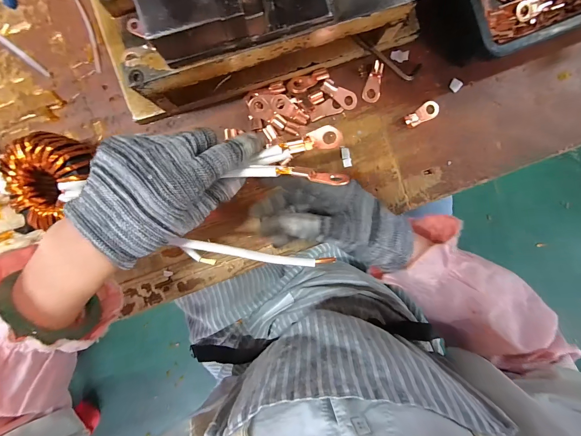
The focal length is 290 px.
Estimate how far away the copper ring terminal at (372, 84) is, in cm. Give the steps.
Opposite edges: (382, 62), (368, 102)
Actual span ≈ 4.6 cm
Span in pixels = √((382 − 368)² + (102 − 62)²) = 42 px
Depth = focal length × actual span ÷ span in pixels = 290 × 4.6 ÷ 42 = 31.8 cm
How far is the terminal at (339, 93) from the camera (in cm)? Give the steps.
Opposite edges: (325, 81), (355, 107)
Actual span ≈ 4.3 cm
Span in pixels = √((355 − 325)² + (107 − 81)²) = 40 px
Depth = focal length × actual span ÷ span in pixels = 290 × 4.3 ÷ 40 = 31.2 cm
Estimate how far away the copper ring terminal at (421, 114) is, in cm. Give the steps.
Opposite edges: (407, 126), (438, 104)
Actual span ≈ 4.2 cm
Span in pixels = √((438 − 407)² + (126 − 104)²) = 38 px
Depth = focal length × actual span ÷ span in pixels = 290 × 4.2 ÷ 38 = 32.1 cm
